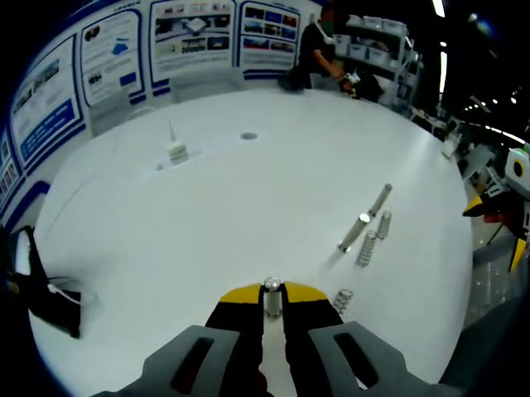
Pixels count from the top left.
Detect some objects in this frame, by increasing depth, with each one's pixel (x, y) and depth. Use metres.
metal spring: [343, 298], 0.153 m
metal spring: [363, 259], 0.180 m
metal spring: [383, 226], 0.216 m

